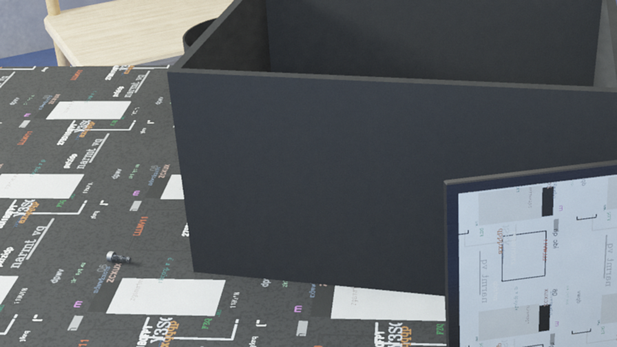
I need to know: is the bolt at [115, 257] over 200 cm from the camera?
Options: No | Yes
No
Please give distance of pixel [95, 206] from the bolt at [115, 257].
Options: 13 cm | 9 cm
13 cm
How much farther away does pixel [95, 206] sit than pixel [512, 272]?
Options: 36 cm | 21 cm
36 cm
Nearer to camera: pixel [213, 187], or pixel [133, 116]?
Options: pixel [133, 116] | pixel [213, 187]
pixel [213, 187]
Length of the straight line joining pixel [133, 116] and pixel [197, 74]?
Options: 72 cm | 48 cm
48 cm
What depth does the camera see pixel [439, 267] at?
Options: 766 cm | 88 cm | 372 cm | 180 cm
88 cm
does pixel [197, 74] exceed 100 cm in distance from the camera
Options: Yes | No
No
What's the range from the camera to pixel [227, 339]?
Options: 360 cm | 175 cm | 41 cm | 85 cm
85 cm
